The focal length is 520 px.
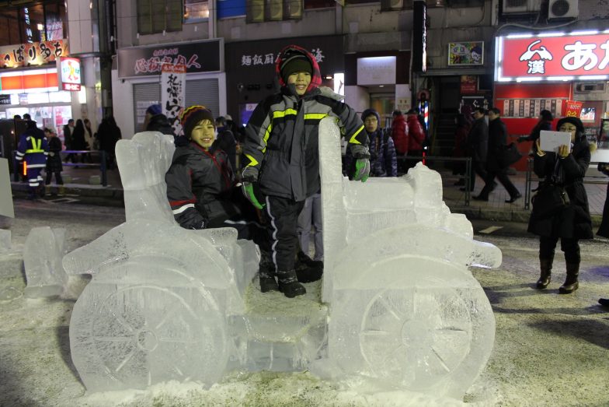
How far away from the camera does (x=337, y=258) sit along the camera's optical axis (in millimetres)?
2963

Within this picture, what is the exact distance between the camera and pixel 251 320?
311 cm

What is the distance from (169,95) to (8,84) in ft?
55.9

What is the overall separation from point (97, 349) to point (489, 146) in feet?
29.9

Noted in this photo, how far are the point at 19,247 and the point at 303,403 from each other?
4.39 metres

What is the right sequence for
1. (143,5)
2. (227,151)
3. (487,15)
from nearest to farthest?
(227,151), (487,15), (143,5)

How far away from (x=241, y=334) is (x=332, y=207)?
36.7 inches

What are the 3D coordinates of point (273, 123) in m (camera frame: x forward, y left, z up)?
(3.46, 0.21, 0.53)

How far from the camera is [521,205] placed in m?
10.2

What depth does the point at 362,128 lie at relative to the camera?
3.50 meters

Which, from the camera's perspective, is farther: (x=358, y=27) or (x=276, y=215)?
(x=358, y=27)

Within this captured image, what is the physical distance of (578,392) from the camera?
3.15 m

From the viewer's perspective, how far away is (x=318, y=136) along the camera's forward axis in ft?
11.1

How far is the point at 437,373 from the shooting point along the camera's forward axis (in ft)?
9.55

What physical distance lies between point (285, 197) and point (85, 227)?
624cm

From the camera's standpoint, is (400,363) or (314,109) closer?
(400,363)

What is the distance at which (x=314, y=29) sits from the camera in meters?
17.8

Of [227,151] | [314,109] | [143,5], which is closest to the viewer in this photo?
[314,109]

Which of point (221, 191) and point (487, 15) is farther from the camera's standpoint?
point (487, 15)

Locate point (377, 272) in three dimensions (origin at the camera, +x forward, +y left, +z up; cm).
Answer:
(288, -40, -38)

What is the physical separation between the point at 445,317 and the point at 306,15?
54.7ft

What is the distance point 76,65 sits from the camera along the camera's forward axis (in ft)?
72.2

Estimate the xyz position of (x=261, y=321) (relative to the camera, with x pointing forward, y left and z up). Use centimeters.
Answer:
(311, 26, -69)
